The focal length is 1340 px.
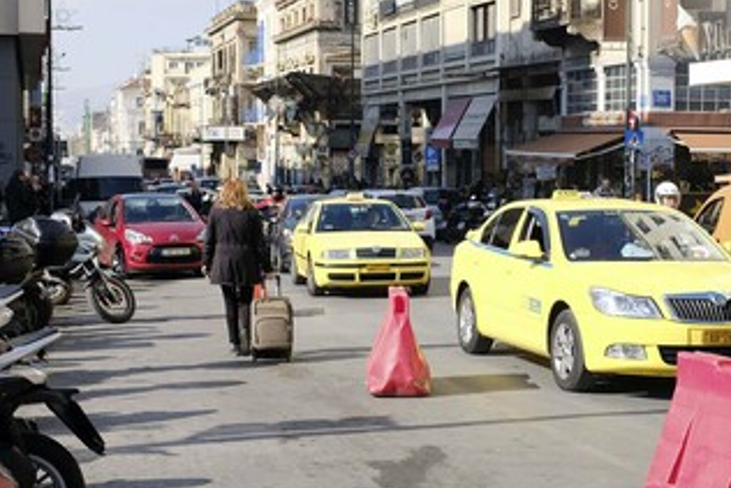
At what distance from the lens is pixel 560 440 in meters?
8.87

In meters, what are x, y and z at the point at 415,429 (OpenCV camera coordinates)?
(0.35, 1.29, 9.41)

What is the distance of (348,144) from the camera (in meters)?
78.2

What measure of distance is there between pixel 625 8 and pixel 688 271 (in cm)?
2916

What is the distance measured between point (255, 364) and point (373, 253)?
6664mm

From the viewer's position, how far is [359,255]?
19.4m

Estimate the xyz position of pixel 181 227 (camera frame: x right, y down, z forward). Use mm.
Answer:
(-3161, -280, 23630)

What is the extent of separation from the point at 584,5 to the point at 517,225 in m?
28.3

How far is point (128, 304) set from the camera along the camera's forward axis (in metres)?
16.9

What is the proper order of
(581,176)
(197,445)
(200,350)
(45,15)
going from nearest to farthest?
(197,445) → (200,350) → (45,15) → (581,176)

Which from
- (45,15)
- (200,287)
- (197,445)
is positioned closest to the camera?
(197,445)

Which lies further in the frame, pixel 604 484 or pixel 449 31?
pixel 449 31

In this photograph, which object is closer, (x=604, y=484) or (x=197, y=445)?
(x=604, y=484)

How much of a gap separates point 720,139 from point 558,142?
6.02 m

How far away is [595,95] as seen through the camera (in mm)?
40961

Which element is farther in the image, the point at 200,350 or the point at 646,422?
the point at 200,350

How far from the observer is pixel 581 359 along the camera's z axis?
1052 centimetres

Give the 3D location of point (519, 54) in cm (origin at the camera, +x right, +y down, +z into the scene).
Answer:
(542, -669, 4708)

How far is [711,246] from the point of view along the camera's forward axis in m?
11.6

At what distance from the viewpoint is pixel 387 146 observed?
6719 cm

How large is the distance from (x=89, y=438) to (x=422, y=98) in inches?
2120

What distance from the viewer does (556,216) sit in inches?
466

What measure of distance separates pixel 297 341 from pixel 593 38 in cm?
2717
